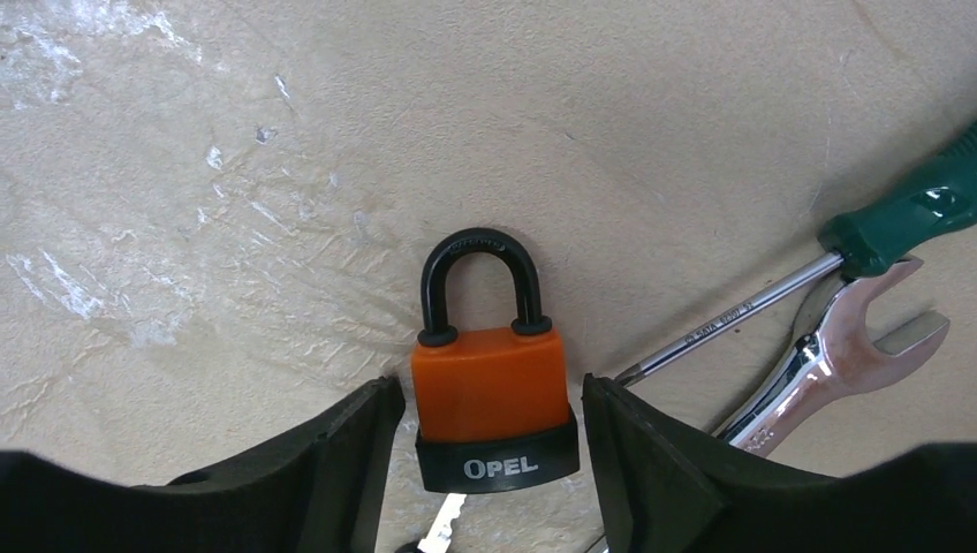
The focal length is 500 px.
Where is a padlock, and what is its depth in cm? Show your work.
Pixel: (497, 432)
Opposite edges: (479, 229), (501, 490)
Apparent size = √((501 - 479)² + (490 - 229)²) = 262 px
Physical size ≈ 7.2 cm
Depth = focal length × physical size / apparent size = 500 × 7.2 / 262 = 13.7 cm
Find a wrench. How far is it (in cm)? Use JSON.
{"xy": [832, 365], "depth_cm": 15.4}
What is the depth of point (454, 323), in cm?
14.8
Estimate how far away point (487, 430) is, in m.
0.138
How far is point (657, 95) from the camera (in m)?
0.132
